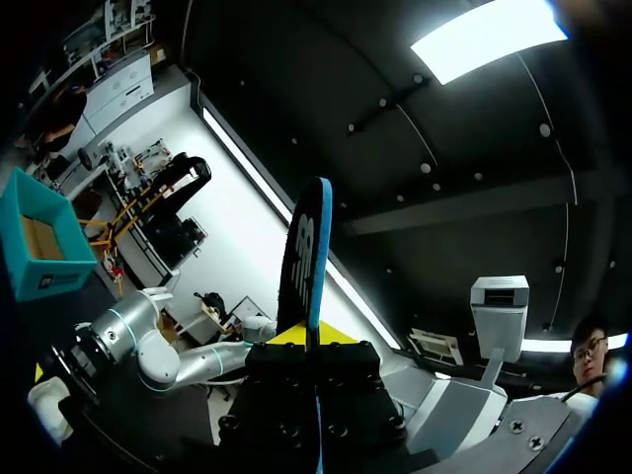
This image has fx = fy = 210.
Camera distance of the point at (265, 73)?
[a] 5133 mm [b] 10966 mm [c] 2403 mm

[c]

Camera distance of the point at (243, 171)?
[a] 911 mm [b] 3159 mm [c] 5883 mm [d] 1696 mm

[b]

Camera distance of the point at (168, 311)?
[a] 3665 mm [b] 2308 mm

[b]

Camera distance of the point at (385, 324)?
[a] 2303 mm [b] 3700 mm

[b]

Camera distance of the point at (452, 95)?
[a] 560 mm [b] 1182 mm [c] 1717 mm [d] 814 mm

[b]

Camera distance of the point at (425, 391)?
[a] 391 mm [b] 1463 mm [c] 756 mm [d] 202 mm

[a]

